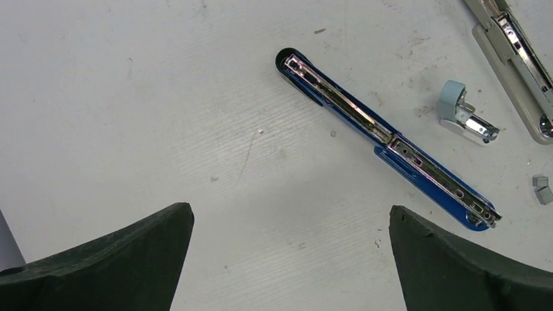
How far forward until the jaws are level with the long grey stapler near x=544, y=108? Approximately 0.19 metres.
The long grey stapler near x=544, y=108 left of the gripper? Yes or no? No.
